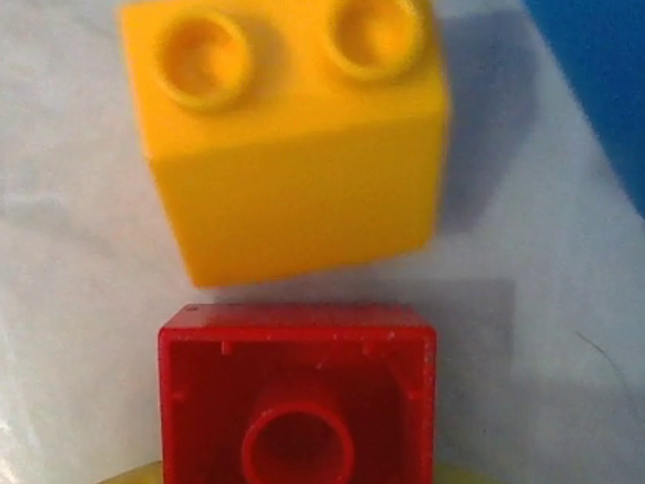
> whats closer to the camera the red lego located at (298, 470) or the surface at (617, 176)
the red lego located at (298, 470)
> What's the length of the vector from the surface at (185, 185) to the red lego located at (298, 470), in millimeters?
approximately 36 millimeters
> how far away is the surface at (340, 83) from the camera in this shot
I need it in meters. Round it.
approximately 0.06 meters
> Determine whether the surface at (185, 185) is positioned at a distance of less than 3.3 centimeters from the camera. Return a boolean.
false
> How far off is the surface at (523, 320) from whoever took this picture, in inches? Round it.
approximately 4 inches
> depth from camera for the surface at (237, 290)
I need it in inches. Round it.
approximately 4 inches
